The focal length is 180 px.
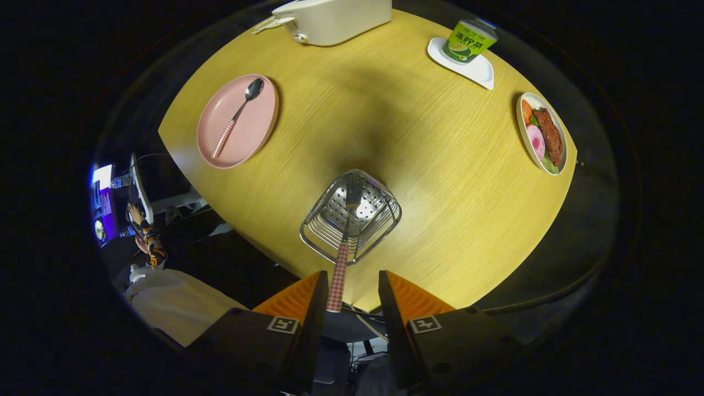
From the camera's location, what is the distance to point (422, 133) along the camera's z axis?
9.37 inches

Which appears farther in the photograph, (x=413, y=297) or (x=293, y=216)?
(x=293, y=216)

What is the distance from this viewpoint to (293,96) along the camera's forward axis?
233 mm

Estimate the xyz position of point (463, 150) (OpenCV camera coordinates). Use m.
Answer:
(0.170, -0.099, 0.237)

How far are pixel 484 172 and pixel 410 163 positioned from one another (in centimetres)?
13.4

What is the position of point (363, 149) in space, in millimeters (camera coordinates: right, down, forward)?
(10, -93, 252)

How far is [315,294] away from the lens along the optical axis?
103 millimetres

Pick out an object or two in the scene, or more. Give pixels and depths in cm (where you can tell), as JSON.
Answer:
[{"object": "table", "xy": [440, 165], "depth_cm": 24.8}, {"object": "holder", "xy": [356, 221]}, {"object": "spoon", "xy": [237, 114], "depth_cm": 23.6}, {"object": "plate", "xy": [258, 137], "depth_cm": 24.7}]

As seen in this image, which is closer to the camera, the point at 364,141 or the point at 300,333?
the point at 300,333

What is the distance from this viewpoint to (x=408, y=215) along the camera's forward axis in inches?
10.64

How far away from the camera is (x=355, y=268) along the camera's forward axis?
301 millimetres

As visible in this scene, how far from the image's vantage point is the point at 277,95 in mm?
223

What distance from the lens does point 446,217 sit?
268 millimetres

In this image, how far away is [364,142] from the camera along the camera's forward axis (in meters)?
0.249

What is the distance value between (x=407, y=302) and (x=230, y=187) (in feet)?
1.143

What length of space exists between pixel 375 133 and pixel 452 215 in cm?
19.1

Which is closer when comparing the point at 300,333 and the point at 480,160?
the point at 300,333

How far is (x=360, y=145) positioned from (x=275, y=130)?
14.5 cm
